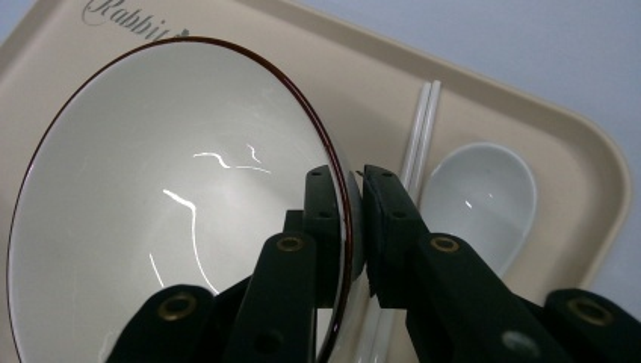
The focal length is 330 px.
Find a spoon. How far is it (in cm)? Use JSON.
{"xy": [476, 206], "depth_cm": 14.6}
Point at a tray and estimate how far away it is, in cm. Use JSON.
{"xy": [359, 74], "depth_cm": 17.5}
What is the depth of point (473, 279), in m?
0.059
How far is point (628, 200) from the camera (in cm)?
12.5
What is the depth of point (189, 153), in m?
0.168
